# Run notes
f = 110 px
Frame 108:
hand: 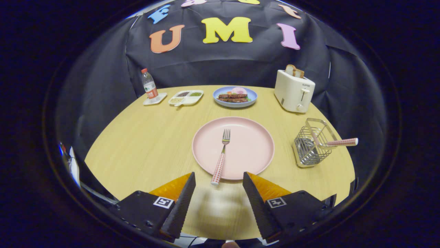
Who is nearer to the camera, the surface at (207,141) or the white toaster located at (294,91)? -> the surface at (207,141)
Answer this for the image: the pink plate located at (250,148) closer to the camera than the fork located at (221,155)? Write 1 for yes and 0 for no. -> 0
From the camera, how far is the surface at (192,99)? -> roughly 18.7 inches
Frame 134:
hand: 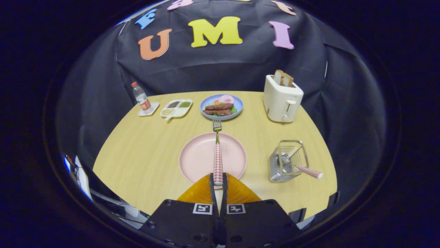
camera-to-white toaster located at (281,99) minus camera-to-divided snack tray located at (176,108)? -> roughly -6.4 inches
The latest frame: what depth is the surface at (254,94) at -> roughly 25.2 inches
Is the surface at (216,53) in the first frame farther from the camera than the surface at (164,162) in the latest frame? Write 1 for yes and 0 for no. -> 1
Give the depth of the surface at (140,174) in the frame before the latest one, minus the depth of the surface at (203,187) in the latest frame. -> 3.7 inches
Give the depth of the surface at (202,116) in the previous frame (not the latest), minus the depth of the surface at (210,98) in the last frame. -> -6.4 inches
